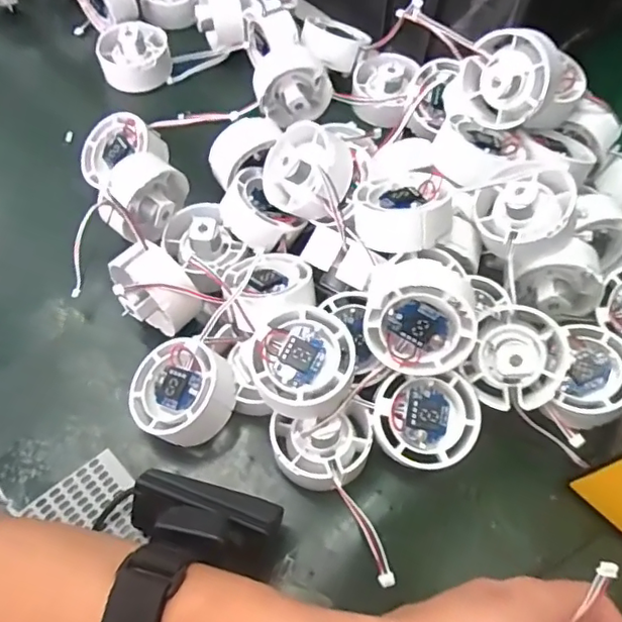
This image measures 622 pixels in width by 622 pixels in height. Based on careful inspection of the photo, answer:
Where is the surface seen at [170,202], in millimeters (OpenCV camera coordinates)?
(-90, -69, 365)

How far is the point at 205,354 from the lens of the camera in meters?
0.30

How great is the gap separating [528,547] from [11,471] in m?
0.28

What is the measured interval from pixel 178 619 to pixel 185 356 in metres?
0.14

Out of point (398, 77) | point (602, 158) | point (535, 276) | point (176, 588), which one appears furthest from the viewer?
point (398, 77)

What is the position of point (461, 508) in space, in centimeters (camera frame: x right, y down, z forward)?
(8.1, 10.7, 30.6)

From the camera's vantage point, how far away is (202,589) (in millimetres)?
223

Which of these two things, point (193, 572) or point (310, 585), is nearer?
point (193, 572)

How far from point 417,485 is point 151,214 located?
22.6 centimetres

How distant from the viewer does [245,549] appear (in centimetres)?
26.4

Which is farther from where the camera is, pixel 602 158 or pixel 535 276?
pixel 602 158

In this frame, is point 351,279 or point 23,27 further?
point 23,27

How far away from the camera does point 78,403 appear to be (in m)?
0.33

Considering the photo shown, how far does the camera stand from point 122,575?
8.82 inches

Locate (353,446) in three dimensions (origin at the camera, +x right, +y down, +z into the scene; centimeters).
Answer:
(2.3, 7.4, 30.7)

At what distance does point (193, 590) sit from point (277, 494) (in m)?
0.09

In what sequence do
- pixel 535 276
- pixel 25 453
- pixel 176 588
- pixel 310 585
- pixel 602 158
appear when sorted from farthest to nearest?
pixel 602 158 → pixel 535 276 → pixel 25 453 → pixel 310 585 → pixel 176 588

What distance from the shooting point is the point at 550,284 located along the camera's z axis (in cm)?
33.5

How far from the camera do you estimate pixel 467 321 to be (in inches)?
10.78

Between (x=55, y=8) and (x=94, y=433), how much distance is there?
41.7cm

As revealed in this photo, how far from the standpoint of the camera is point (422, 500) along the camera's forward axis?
30.6 cm

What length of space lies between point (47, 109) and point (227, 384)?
32.7 cm

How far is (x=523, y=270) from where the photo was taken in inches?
13.14
